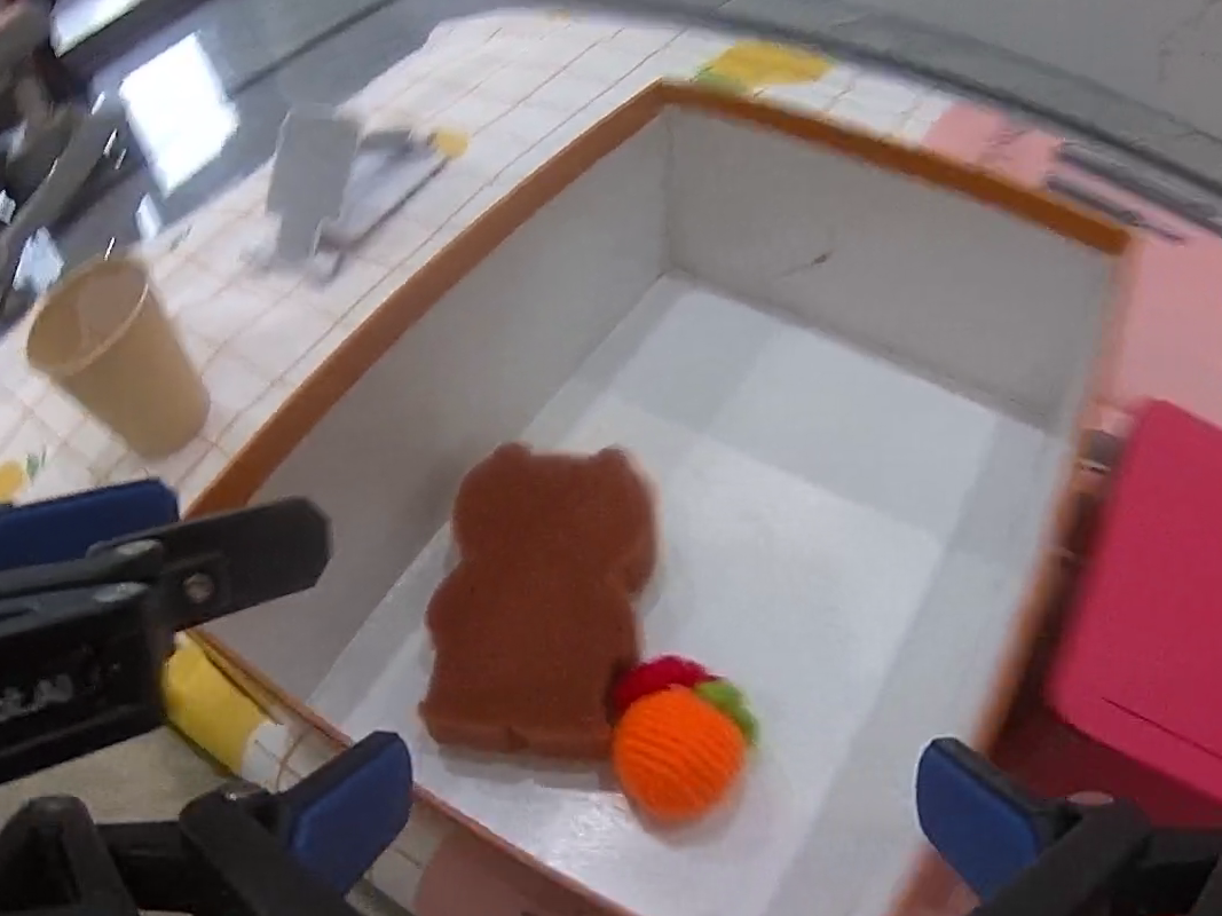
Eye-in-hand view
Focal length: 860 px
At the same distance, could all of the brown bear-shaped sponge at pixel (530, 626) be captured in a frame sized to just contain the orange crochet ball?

No.

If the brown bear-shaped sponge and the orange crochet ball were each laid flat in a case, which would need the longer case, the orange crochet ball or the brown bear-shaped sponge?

The brown bear-shaped sponge.

